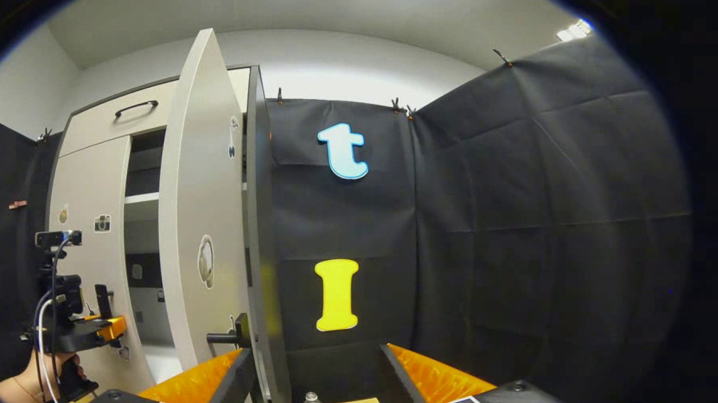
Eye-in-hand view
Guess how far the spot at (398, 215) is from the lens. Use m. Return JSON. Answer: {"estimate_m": 0.842}
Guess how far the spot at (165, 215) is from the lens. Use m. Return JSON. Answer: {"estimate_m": 0.108}
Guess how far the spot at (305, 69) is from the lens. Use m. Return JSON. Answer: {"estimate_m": 0.866}
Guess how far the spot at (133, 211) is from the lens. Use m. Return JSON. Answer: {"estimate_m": 0.330}
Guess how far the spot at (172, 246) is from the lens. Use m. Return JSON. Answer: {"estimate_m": 0.106}
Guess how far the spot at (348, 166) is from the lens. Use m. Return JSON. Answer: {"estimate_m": 0.803}
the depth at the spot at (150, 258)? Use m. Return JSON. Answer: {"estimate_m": 0.450}
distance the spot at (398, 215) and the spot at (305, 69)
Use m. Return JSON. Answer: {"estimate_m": 0.795}
